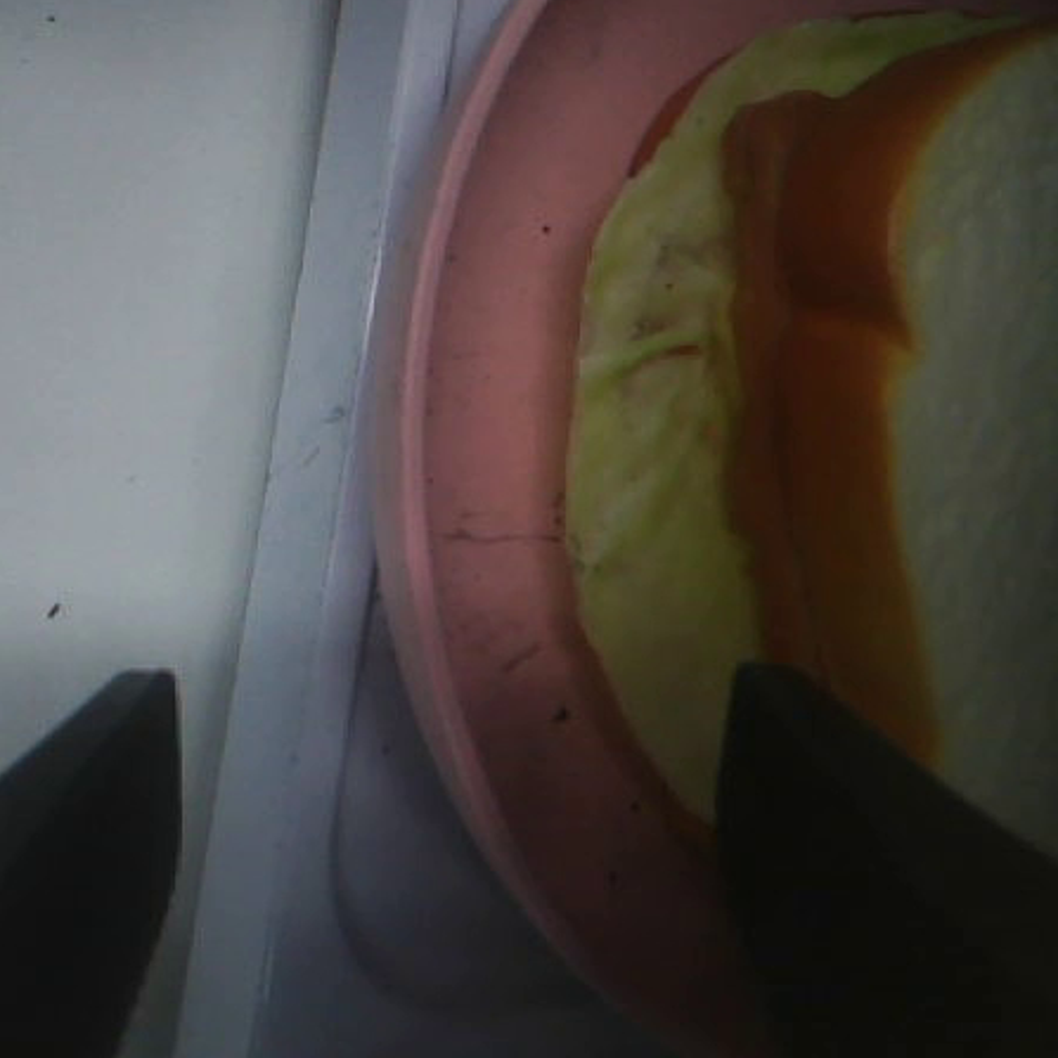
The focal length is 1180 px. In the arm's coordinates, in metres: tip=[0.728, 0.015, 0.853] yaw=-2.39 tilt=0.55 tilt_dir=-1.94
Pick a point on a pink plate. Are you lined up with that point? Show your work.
Pink plate: at (462, 540)
Going straight down, the gripper lands at: (154, 552)
Offset right in the picture ≈ 0.032 m
Offset up in the picture ≈ 0.010 m
Picture right, in the arm's axes = (cos(yaw), sin(yaw)) = (cos(-2.39), sin(-2.39)) = (-0.731, -0.683)
Picture up, in the arm's axes = (-sin(yaw), cos(yaw)) = (0.683, -0.731)
Move = offset right * picture right + offset up * picture up = 0.032 * (-0.731, -0.683) + 0.010 * (0.683, -0.731) = (-0.017, -0.029) m
Target = tip + move = (0.728, 0.015) + (-0.017, -0.029) = (0.711, -0.014) m
Distance to move = sqrt((-0.017)^2 + (-0.029)^2) = 0.034 m
Lined up (within 0.02 m)? 0.034 >= 0.02, so no
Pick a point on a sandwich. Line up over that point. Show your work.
Sandwich: at (1033, 398)
Going straight down, the gripper lands at: (154, 552)
Offset right in the picture ≈ 0.108 m
Offset up in the picture ≈ 0.032 m
Picture right, in the arm's axes = (cos(yaw), sin(yaw)) = (cos(-2.39), sin(-2.39)) = (-0.731, -0.683)
Picture up, in the arm's axes = (-sin(yaw), cos(yaw)) = (0.683, -0.731)
Move = offset right * picture right + offset up * picture up = 0.108 * (-0.731, -0.683) + 0.032 * (0.683, -0.731) = (-0.057, -0.097) m
Target = tip + move = (0.728, 0.015) + (-0.057, -0.097) = (0.671, -0.082) m
Distance to move = sqrt((-0.057)^2 + (-0.097)^2) = 0.113 m
Lined up before moving (within 0.02 m)? 0.113 >= 0.02, so no
